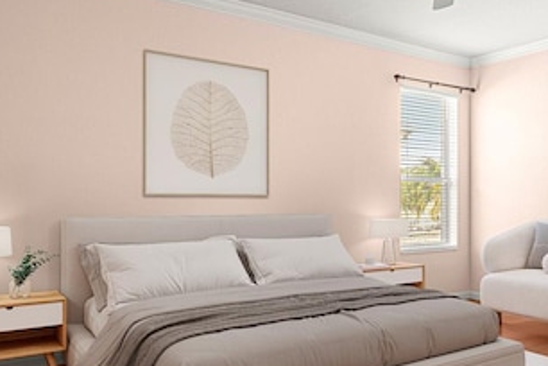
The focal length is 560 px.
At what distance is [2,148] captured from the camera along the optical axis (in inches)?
158

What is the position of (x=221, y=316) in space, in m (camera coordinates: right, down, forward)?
(-0.26, 0.69, 2.93)

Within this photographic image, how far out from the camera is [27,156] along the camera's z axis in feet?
13.4

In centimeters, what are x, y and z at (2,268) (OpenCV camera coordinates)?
(-182, 58, 399)

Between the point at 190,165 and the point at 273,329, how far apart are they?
2.22 metres

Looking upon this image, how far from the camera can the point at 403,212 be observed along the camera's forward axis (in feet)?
19.8

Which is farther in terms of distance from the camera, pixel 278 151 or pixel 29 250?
pixel 278 151

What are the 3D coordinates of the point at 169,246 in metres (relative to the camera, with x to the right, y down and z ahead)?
(-0.72, 0.45, 4.02)

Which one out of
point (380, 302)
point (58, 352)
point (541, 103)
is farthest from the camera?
point (541, 103)

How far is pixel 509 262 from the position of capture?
5256 mm

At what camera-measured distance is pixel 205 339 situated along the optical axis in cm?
261

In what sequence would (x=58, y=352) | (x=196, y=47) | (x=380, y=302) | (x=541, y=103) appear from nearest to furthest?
(x=380, y=302), (x=58, y=352), (x=196, y=47), (x=541, y=103)

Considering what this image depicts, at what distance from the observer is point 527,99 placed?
582 cm

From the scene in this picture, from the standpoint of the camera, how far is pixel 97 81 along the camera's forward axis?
4332 millimetres

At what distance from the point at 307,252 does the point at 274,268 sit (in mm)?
335

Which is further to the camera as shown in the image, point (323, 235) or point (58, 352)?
point (323, 235)

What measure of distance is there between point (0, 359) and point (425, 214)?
4.32 meters

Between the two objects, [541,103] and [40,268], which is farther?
[541,103]

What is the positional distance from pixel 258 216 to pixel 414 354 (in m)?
2.21

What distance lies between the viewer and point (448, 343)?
3070 millimetres

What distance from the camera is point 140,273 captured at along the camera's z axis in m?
3.71

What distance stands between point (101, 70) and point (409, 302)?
2.79 meters

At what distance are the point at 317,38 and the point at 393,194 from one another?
1.79 m
